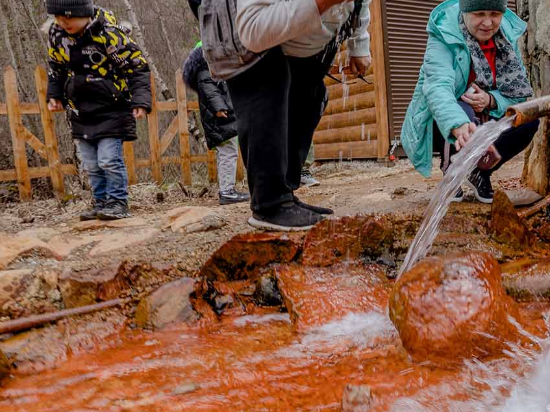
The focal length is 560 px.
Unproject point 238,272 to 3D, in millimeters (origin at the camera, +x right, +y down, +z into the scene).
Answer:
(-157, 352, 3093)

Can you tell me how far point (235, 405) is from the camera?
1.92 m

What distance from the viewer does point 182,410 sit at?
6.34ft

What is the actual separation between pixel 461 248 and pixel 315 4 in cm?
139

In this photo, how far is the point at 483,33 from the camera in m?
3.24

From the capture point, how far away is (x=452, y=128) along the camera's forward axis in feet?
10.2

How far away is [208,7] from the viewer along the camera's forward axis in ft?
9.49

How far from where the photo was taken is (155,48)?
19.5 m

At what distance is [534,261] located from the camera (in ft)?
8.43

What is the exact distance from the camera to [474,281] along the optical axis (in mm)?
2022

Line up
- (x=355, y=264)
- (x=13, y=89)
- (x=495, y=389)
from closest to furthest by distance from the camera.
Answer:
(x=495, y=389) → (x=355, y=264) → (x=13, y=89)

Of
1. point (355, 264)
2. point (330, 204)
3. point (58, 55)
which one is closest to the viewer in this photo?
point (355, 264)

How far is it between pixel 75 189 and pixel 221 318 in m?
6.42

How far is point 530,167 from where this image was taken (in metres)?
3.55

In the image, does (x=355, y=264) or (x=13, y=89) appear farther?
(x=13, y=89)

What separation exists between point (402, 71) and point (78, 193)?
4839mm

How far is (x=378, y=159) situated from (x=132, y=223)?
497 cm

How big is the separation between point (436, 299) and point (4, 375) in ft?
5.47

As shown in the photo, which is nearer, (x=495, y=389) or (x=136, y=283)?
(x=495, y=389)

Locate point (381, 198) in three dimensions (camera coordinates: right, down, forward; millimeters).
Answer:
(769, -55, 3863)

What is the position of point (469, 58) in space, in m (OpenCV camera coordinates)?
(1.24, -0.94, 3.35)

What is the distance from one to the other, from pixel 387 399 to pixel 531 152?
2463mm

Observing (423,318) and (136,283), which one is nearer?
(423,318)
